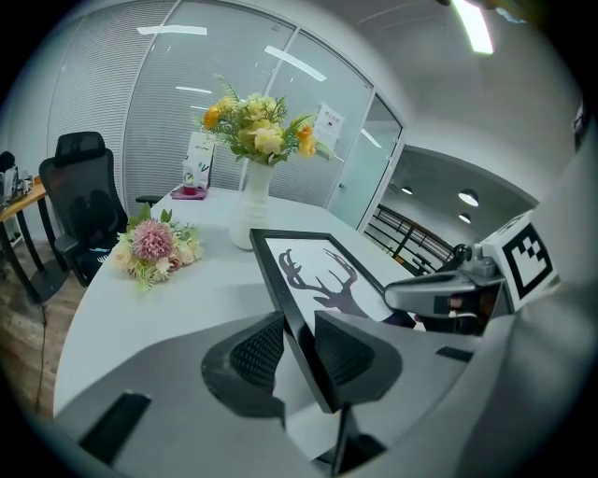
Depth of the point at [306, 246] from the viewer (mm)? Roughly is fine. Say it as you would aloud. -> one hundred eighty-six millimetres
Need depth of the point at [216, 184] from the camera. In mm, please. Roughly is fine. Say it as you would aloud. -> one thousand one hundred six millimetres
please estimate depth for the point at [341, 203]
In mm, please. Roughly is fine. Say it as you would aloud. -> two thousand four hundred seventeen millimetres
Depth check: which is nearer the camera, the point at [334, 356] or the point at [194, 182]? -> the point at [334, 356]
